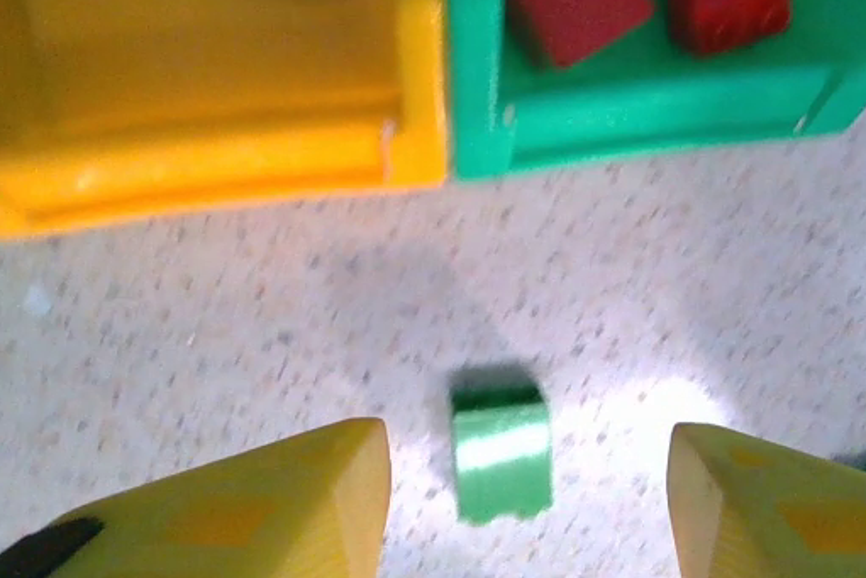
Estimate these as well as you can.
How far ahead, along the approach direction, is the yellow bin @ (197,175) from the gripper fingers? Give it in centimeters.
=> 8.1
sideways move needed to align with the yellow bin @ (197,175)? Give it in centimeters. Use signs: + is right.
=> -8.3
